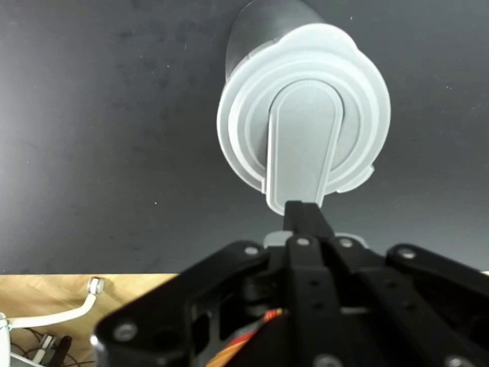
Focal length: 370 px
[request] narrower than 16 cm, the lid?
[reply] Yes.
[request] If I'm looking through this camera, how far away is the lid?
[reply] Approx. 18.6 cm.
